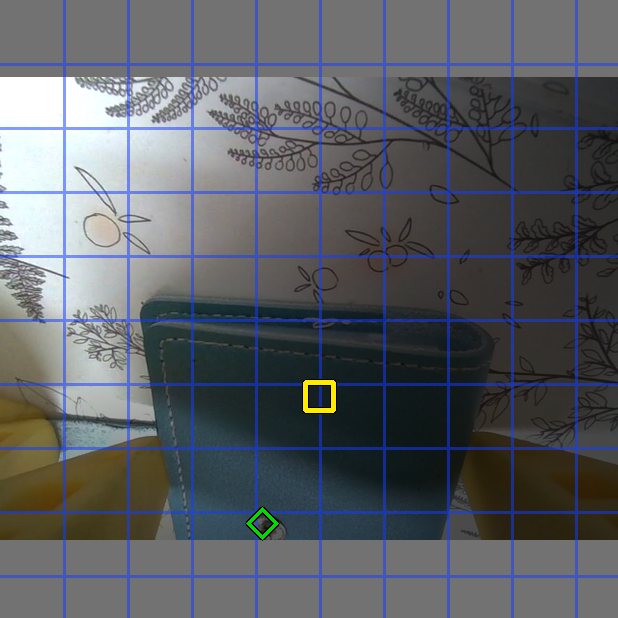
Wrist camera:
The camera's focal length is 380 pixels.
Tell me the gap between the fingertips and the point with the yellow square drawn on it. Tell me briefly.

Close to 2.5 cm.

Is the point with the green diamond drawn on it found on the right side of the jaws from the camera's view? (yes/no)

no

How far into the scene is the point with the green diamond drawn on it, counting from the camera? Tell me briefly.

9.3 cm.

